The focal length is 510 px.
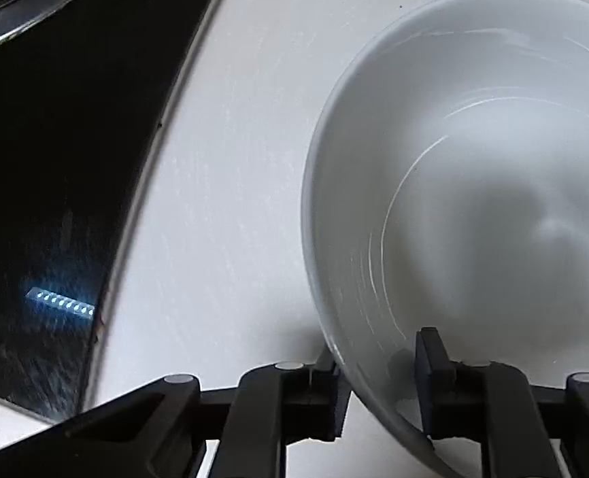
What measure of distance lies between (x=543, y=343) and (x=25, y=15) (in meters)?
0.310

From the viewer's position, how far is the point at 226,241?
21.8cm

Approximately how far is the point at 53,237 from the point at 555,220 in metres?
0.215

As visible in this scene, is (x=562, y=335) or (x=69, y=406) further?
(x=69, y=406)

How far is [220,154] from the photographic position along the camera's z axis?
0.746ft

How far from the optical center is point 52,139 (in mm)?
226

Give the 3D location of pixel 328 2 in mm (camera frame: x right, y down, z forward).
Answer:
(14, -126, 251)

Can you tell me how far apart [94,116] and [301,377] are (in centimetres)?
18.0

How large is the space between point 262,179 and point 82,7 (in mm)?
149

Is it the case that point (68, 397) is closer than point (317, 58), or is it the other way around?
point (68, 397)

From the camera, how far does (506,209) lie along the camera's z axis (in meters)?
0.181

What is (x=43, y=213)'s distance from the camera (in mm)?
217

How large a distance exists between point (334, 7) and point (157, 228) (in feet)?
0.477

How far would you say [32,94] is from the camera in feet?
0.762

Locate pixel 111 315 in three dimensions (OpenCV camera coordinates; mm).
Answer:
(-81, 33, 210)

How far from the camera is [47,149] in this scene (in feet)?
0.738

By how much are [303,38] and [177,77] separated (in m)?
0.066

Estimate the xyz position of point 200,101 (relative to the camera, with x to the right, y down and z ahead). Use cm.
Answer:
(-4.6, -6.5, 23.5)

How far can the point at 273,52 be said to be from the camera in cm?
24.1

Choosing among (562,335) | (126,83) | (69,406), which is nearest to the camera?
(562,335)

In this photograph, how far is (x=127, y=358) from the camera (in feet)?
0.675

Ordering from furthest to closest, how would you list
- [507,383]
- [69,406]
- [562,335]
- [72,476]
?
[69,406] > [562,335] > [507,383] > [72,476]

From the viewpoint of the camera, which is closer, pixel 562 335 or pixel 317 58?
pixel 562 335
